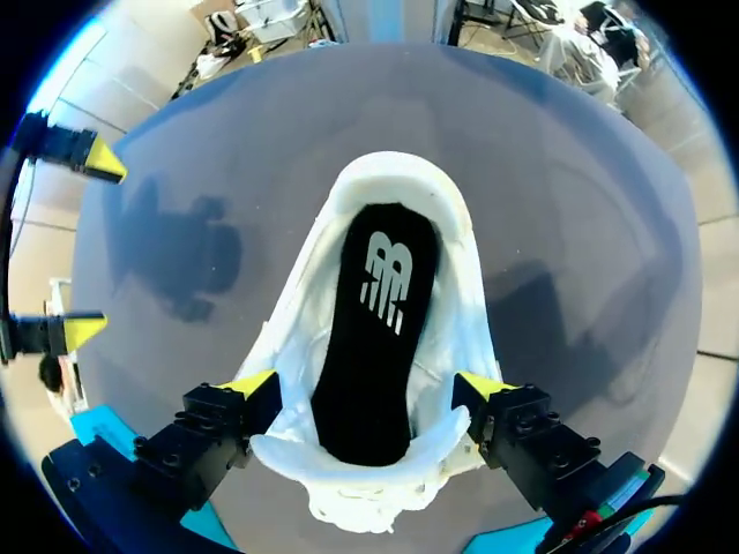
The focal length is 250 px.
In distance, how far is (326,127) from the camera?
0.662 ft

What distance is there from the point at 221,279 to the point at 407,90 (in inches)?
10.65

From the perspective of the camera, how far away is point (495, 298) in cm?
18.0

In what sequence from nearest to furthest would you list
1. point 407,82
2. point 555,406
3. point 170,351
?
point 555,406, point 407,82, point 170,351

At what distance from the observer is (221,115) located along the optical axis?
0.727ft

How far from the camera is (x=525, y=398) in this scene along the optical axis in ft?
0.20

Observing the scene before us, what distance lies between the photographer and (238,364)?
0.20 meters

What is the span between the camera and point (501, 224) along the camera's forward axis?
0.18 m

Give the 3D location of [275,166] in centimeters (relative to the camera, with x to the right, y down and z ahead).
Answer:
(-9.0, -11.3, 20.6)

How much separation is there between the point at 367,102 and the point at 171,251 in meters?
0.28

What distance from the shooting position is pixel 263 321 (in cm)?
20.2

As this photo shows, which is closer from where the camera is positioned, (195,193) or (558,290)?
(558,290)

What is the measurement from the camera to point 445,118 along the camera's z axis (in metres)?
0.19

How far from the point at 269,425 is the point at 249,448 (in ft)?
0.06

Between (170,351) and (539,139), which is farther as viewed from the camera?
(170,351)

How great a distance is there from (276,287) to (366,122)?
175 millimetres

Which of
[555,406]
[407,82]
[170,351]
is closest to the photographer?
[555,406]

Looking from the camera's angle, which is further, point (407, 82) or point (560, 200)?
point (407, 82)

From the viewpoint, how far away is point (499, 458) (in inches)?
2.12

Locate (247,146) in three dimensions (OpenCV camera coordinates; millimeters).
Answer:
(-131, -149, 212)

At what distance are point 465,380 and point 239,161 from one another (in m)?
0.28

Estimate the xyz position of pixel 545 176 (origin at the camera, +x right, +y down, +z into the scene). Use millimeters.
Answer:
(174, -105, 175)

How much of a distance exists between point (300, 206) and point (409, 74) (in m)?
0.19
